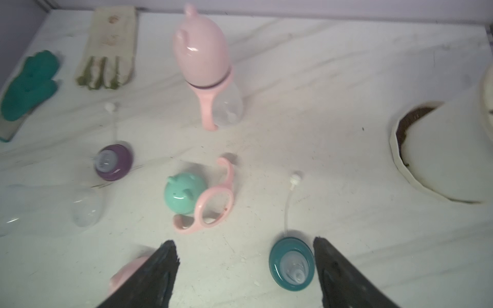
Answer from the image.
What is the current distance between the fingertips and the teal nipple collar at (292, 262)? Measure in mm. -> 194 millimeters.
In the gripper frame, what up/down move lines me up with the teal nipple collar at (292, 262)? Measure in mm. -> Down: 156 millimeters.
